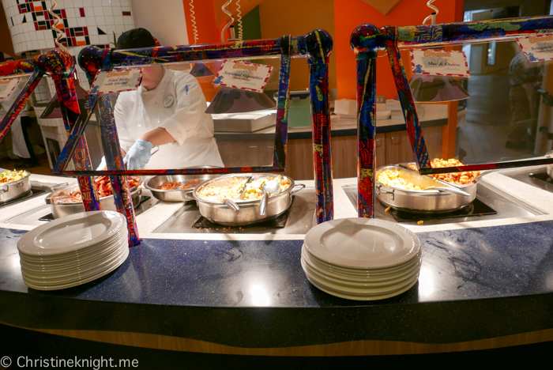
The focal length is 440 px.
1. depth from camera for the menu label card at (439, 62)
It's 120.8 cm away.
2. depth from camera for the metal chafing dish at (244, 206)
It's 153.1 cm away.
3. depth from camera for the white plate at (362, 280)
It's 108.3 cm away.
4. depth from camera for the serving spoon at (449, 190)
It's 150.3 cm away.
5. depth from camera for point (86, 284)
It's 126.5 cm away.
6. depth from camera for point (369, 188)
It's 127.3 cm away.
